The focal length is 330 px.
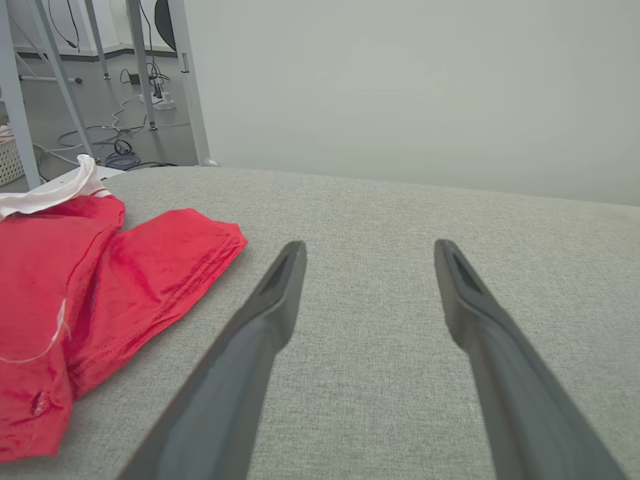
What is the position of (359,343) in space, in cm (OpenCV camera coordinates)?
(2.9, 7.3, 23.2)

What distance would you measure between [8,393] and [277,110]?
22.58 inches

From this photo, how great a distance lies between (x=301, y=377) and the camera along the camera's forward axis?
215mm

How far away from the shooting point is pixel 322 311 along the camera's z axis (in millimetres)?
254

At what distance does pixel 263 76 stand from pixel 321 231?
16.31 inches

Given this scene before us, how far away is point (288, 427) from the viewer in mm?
194

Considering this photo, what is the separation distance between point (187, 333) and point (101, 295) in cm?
5.9

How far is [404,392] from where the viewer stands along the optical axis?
206mm

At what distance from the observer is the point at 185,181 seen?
0.429 m

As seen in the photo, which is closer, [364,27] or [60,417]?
[60,417]

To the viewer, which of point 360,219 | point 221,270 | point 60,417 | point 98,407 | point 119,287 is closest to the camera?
point 60,417

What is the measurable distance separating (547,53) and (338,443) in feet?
2.112

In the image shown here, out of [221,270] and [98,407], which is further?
[221,270]

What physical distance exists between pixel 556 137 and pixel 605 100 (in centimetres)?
9.7

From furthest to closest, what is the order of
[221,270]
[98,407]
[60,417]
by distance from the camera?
[221,270], [98,407], [60,417]

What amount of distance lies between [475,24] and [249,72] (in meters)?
0.399

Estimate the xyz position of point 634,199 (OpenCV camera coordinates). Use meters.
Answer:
(0.677, -0.086, 0.613)

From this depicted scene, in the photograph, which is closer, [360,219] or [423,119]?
[360,219]

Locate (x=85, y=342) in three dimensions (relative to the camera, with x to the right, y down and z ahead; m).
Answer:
(-0.139, 0.061, 0.206)

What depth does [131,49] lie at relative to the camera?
9.133 ft

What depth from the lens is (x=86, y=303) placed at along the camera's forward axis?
0.217m

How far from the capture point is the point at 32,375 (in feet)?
0.618

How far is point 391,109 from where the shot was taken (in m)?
0.597
